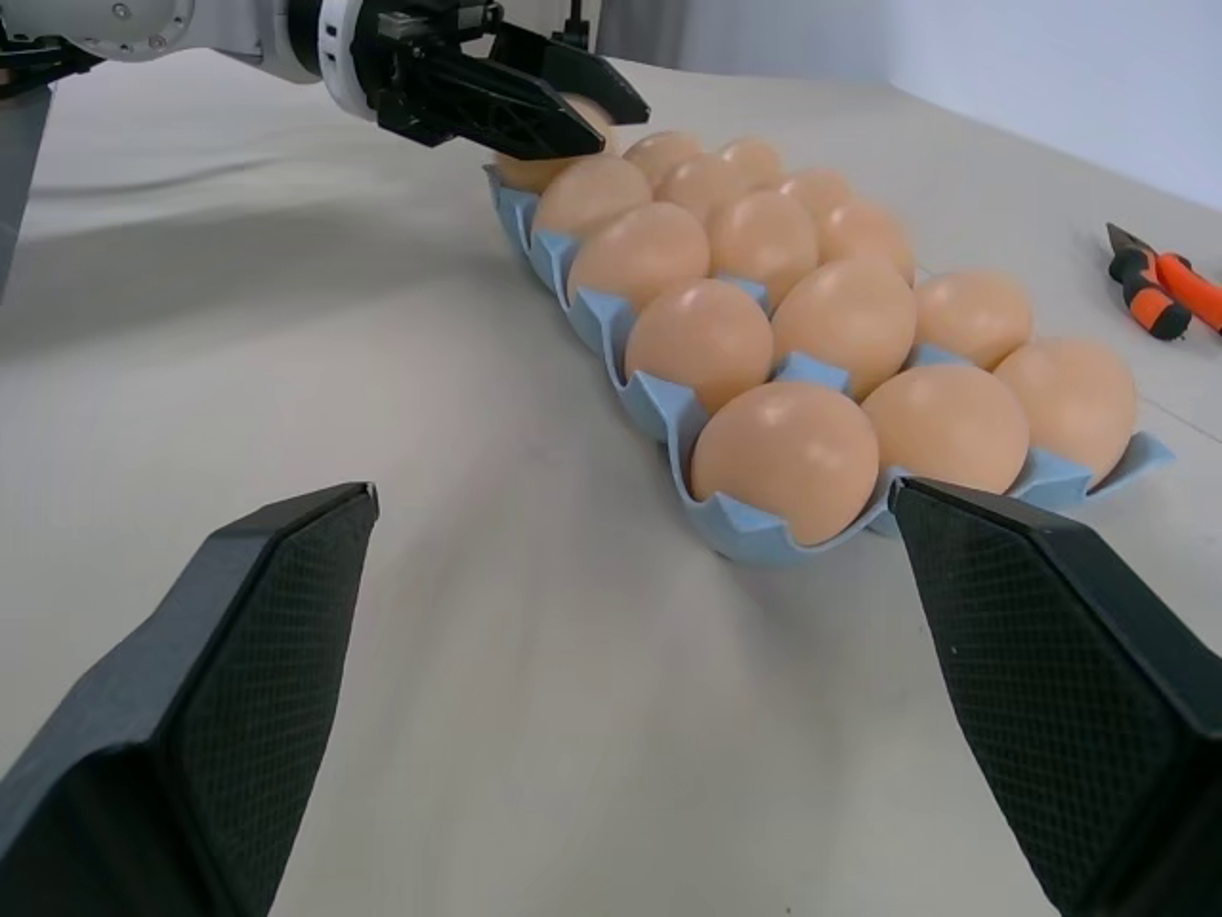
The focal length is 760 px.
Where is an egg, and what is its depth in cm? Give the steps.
Location: (791, 447)
Edge pixels: (710, 420), (871, 490)
Apparent size = √((871 - 710)² + (490 - 420)²) = 176 px
Physical size ≈ 4.0 cm
Distance from the camera = focal length · physical size / apparent size = 760 · 4.0 / 176 = 17.3 cm
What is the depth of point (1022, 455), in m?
0.191
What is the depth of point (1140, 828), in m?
0.059
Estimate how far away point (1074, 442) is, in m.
0.207
